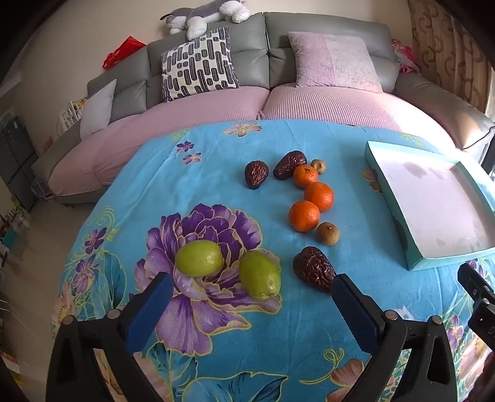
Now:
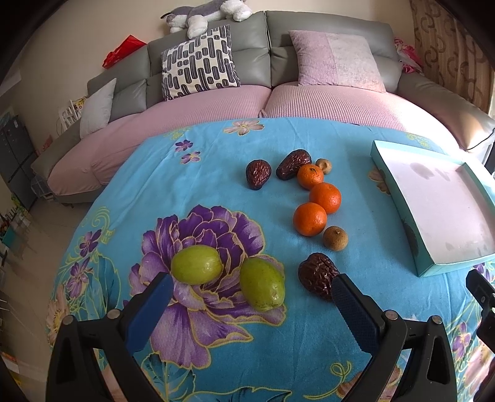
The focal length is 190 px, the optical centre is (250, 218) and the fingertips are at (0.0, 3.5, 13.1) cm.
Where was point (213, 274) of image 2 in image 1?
[215, 267]
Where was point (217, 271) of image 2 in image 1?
[218, 264]
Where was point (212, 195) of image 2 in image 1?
[213, 194]
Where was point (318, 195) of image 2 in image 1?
[312, 193]
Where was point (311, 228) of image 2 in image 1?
[304, 224]
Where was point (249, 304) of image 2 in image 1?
[248, 294]
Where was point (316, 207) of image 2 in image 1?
[310, 205]
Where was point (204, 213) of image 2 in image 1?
[205, 211]
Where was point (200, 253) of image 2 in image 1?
[203, 247]
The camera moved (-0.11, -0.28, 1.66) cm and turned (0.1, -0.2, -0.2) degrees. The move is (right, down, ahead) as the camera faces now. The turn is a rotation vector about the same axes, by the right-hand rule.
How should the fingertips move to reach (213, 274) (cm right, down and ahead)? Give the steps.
Same point in image 1: (215, 267)
Lens distortion: small
With the camera's turn undone = (215, 267) rotated by (-0.1, 0.2, 0.2) degrees = (215, 267)
Parallax in y = 267 - 274 = -7 px, too small to triangulate
Depth by eye ≈ 17.1 cm
Right of the camera ≈ -3.5 cm
Down from the camera ≈ 5.3 cm
Offset = (right, down, depth) - fingertips = (-3.5, 5.3, 17.1) - (0.0, 3.5, 13.1) = (-3.5, 1.8, 4.0) cm
If I closed now, would that point be between the fingertips? no
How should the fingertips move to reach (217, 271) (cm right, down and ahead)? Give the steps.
Same point in image 1: (218, 264)
Lens distortion: small
With the camera's turn undone = (218, 264) rotated by (-0.1, 0.2, 0.2) degrees = (219, 264)
Parallax in y = 264 - 271 = -7 px, too small to triangulate
Depth by eye ≈ 17.2 cm
Right of the camera ≈ -3.2 cm
Down from the camera ≈ 5.0 cm
Offset = (right, down, depth) - fingertips = (-3.2, 5.0, 17.2) - (0.0, 3.5, 13.1) = (-3.2, 1.5, 4.1) cm
If I closed now, would that point be between the fingertips? no
